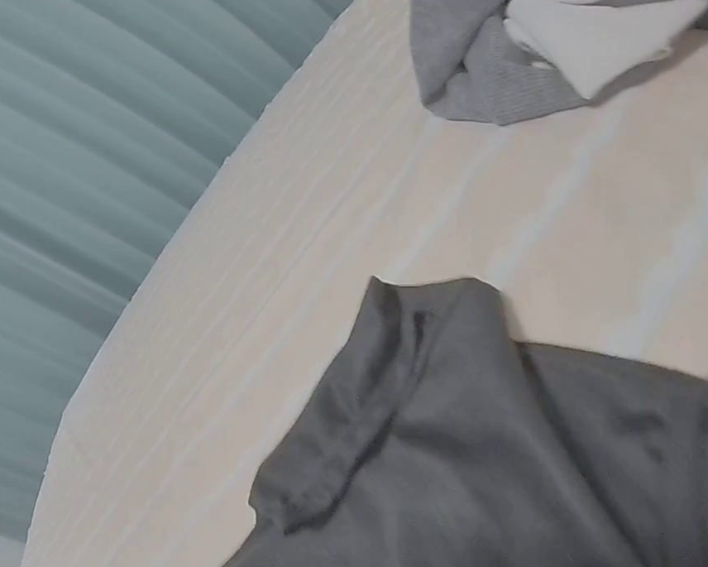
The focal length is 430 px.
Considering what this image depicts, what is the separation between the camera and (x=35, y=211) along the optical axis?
47.21 inches

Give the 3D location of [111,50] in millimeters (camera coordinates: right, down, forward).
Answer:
(-679, -737, 1130)

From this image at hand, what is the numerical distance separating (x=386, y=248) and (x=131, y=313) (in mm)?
925

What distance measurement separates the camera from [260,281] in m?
0.445

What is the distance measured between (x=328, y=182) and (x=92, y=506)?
0.539 m

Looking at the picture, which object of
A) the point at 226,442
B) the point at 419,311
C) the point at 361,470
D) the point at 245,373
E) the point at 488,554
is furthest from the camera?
the point at 245,373

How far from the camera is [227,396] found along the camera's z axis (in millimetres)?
356

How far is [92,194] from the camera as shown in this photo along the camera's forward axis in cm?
125.6

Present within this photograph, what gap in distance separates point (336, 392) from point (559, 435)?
11.5cm

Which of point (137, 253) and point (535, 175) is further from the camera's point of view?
point (137, 253)

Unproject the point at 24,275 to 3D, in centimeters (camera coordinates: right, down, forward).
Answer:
(-113.1, -9.1, 124.8)

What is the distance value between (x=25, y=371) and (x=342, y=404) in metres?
1.725

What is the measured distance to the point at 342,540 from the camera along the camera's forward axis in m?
0.179

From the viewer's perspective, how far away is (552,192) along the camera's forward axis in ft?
0.751

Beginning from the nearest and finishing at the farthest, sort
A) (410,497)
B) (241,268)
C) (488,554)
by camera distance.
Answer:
(488,554)
(410,497)
(241,268)

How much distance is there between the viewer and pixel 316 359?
29.1 centimetres

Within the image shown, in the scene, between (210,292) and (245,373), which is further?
(210,292)

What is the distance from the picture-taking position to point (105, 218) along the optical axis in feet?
4.269

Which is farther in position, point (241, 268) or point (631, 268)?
point (241, 268)

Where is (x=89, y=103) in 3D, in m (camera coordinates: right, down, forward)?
(-0.769, -0.594, 1.160)

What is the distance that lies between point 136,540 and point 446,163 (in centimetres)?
43.1

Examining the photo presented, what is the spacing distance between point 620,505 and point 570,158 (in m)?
0.183

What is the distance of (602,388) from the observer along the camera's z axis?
14.5 centimetres
